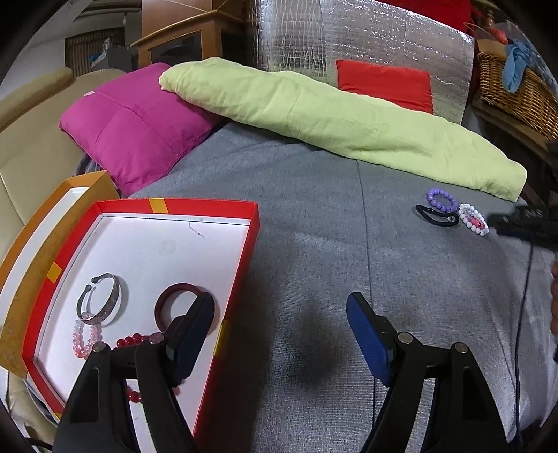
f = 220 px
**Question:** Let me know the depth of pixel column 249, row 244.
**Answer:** 18.1 centimeters

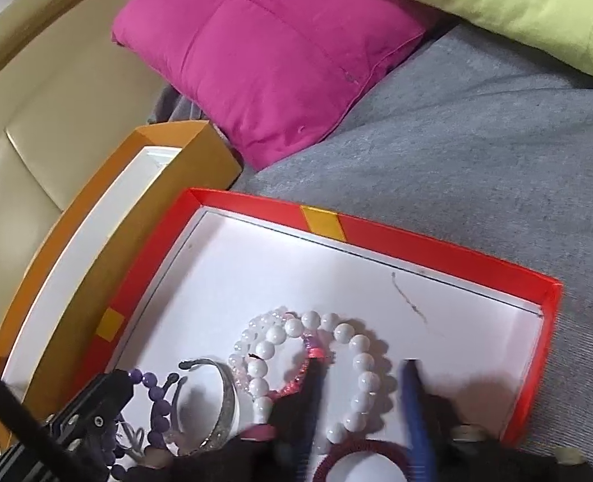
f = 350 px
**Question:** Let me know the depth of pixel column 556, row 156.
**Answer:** 18.0 centimeters

